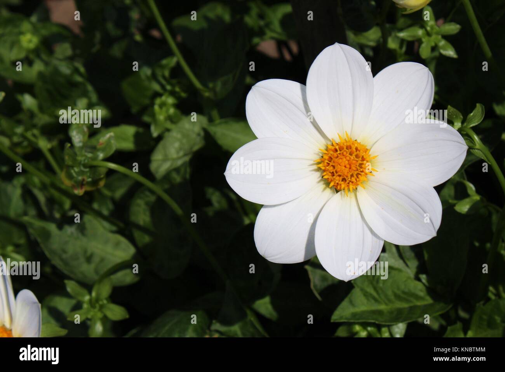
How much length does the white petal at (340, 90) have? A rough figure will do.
Lengthwise, the white petal at (340, 90) comes in at around 3cm.
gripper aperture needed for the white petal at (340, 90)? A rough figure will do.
A gripper closing on the white petal at (340, 90) needs an opening of about 2cm.
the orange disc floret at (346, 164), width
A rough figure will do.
In reality, the orange disc floret at (346, 164) is 2cm wide.
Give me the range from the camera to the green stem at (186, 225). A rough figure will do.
The depth of the green stem at (186, 225) is 32cm.
